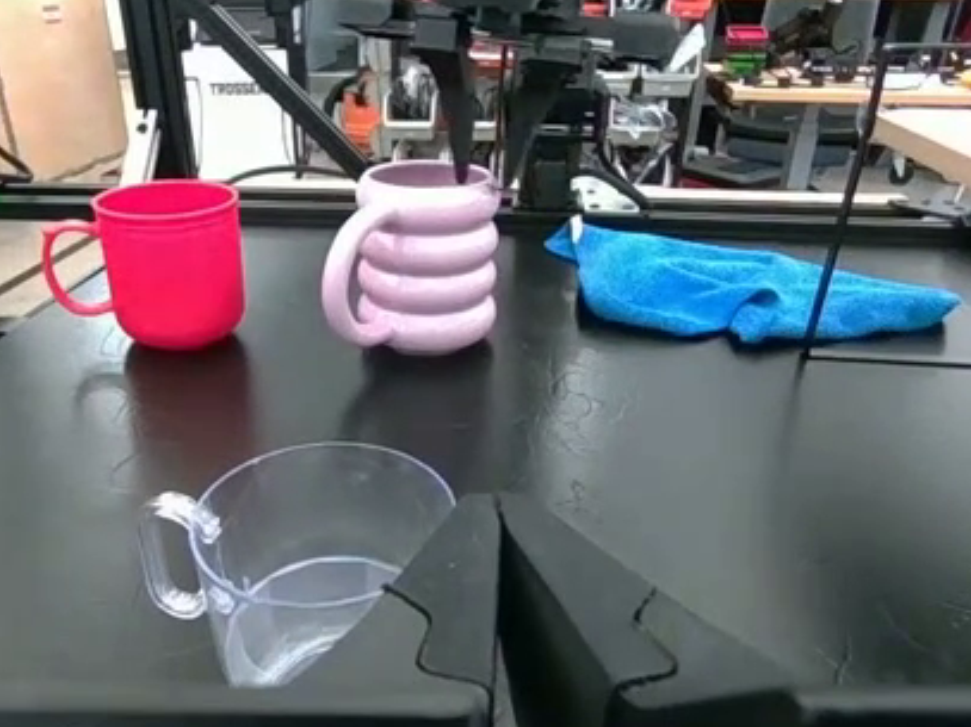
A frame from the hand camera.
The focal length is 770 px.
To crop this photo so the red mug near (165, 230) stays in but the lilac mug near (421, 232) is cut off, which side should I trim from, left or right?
Right.
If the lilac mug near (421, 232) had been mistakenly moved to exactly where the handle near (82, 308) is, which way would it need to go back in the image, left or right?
Right.
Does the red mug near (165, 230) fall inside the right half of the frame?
No.
